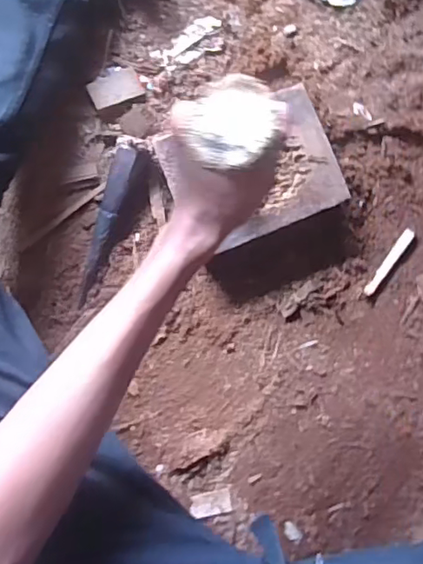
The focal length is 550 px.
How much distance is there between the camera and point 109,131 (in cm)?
63.1

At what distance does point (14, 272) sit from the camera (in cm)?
62.4

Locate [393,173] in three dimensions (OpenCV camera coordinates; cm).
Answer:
(21.4, -12.8, 63.1)

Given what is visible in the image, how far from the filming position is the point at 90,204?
0.636 metres

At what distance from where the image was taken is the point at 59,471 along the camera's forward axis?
0.362 metres

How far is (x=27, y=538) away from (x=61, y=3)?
0.473 metres

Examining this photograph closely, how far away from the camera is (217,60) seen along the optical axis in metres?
0.626

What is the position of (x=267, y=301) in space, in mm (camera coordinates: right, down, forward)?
(64, 19, 646)

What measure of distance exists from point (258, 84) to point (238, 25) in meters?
0.367

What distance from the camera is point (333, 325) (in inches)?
25.57

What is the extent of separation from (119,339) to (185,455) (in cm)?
30.7

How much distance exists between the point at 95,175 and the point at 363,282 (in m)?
0.332

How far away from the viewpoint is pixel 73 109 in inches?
23.87

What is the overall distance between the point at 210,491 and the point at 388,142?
0.432 metres

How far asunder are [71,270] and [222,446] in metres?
0.253

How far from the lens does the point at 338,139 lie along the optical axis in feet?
2.045

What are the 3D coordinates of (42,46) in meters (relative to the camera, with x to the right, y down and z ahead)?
(-0.169, -0.235, 0.528)

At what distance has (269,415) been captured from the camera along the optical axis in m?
0.651
